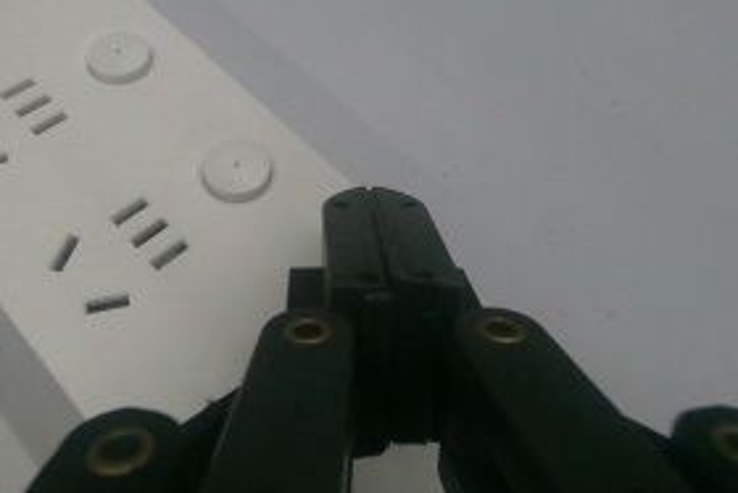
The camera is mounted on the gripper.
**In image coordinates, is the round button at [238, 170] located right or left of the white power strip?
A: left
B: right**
B

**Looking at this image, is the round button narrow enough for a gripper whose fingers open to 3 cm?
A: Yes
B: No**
A

